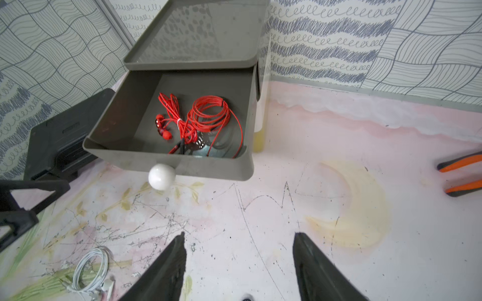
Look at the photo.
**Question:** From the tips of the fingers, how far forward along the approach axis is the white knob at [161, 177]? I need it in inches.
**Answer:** 3.5

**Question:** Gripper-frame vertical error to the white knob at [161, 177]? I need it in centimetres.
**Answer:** 2.3 down

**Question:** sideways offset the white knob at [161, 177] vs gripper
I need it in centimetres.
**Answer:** 8.6 left

